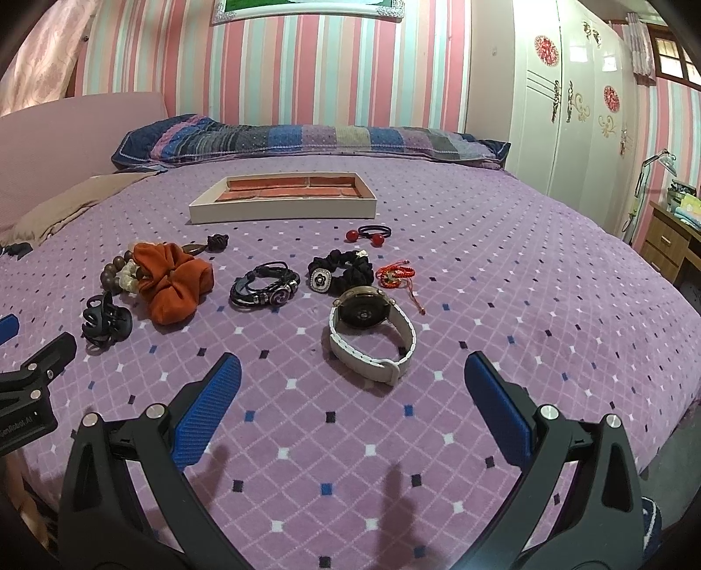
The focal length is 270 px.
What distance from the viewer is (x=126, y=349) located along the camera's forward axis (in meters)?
0.178

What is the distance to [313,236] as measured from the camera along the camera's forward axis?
1.247ft

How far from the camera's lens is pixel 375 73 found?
1.471m

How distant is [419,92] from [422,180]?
1298 mm

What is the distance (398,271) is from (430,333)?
0.090m

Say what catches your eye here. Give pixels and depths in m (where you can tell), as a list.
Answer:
- small red cord bracelet (394, 274)
- black leather bracelet (265, 287)
- flower charm (320, 280): 0.264 m
- shallow white tray (281, 211): 0.430 m
- striped wall (307, 66): 1.412 m
- patchwork pillow (307, 140): 1.144 m

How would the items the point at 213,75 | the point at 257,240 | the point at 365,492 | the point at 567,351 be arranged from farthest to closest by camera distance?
the point at 213,75
the point at 257,240
the point at 567,351
the point at 365,492

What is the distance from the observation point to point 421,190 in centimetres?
67.3

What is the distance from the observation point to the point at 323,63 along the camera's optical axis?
55.51 inches

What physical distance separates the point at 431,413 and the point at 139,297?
11.95 inches

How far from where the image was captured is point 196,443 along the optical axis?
0.065m

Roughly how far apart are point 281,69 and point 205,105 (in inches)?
24.31

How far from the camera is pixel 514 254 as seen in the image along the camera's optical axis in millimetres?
372

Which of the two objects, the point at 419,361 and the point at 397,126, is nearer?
the point at 419,361

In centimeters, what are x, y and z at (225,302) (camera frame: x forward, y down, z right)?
(23.9, 2.2, -11.8)

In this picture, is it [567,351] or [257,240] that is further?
[257,240]

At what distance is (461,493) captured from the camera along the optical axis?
116 millimetres

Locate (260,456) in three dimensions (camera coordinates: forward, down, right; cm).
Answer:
(13.5, 10.9, -5.5)
